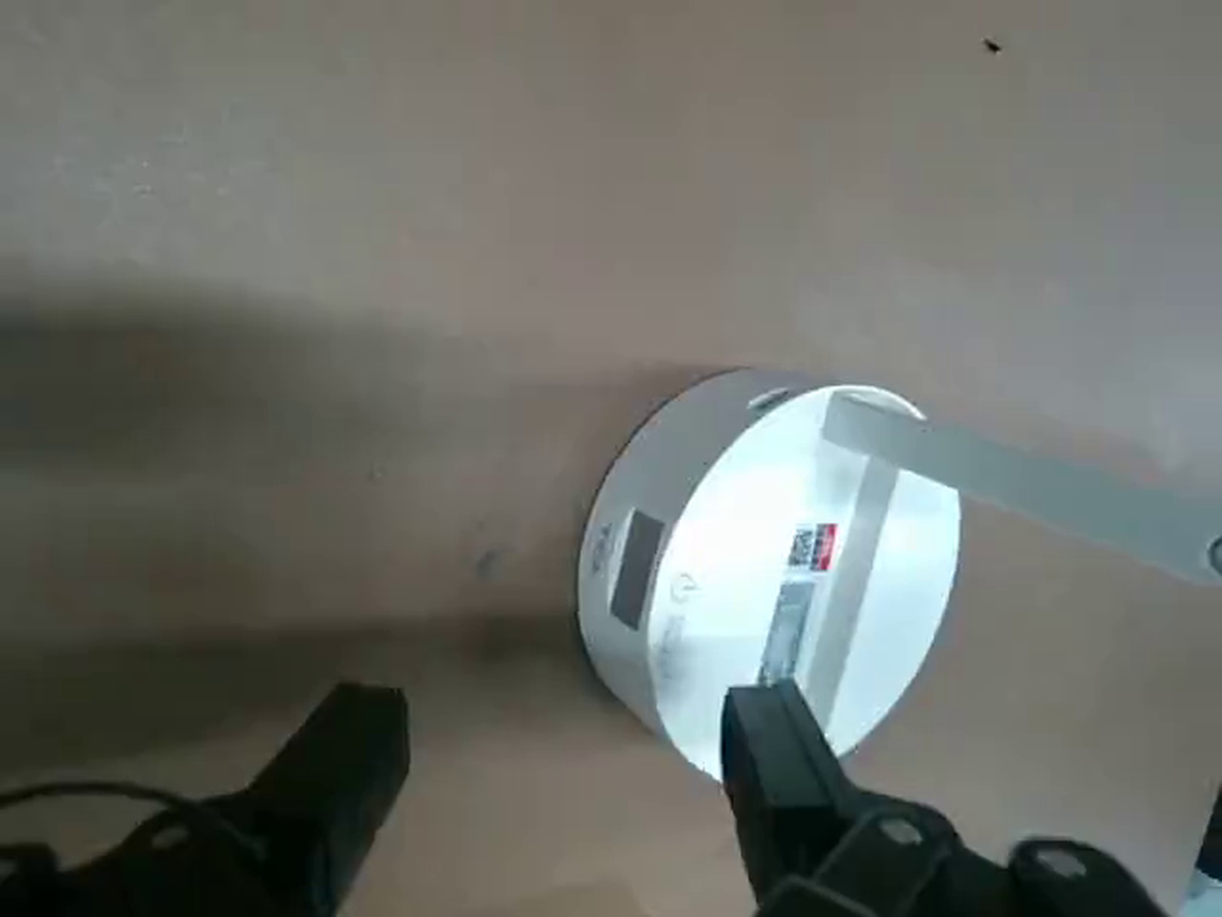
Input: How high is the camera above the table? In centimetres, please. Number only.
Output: 17.2
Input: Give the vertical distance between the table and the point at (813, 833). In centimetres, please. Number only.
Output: 11.2
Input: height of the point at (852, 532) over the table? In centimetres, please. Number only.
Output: 2.8
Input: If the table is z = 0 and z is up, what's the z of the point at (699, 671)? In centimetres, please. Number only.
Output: 3.6
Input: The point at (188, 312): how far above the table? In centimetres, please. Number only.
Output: 0.0
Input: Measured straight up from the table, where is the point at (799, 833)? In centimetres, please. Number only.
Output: 11.1
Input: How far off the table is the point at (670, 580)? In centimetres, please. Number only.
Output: 3.6
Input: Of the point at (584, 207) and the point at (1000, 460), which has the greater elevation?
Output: point at (1000, 460)
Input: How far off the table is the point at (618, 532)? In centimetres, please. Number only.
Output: 1.5
